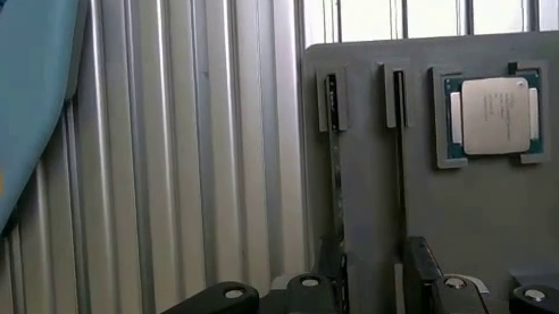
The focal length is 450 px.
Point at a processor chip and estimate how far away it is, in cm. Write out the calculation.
Pixel: (497, 102)
Endpoints: (496, 77), (500, 153)
Size in the image = √((500 − 496)² + (153 − 77)²) = 76 px
Real size ≈ 4.2 cm
Distance = focal length × real size ÷ size in the image = 450 × 4.2 ÷ 76 = 24.9 cm
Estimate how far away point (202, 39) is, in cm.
27.3
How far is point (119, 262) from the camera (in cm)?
27.3
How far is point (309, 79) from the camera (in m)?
0.266
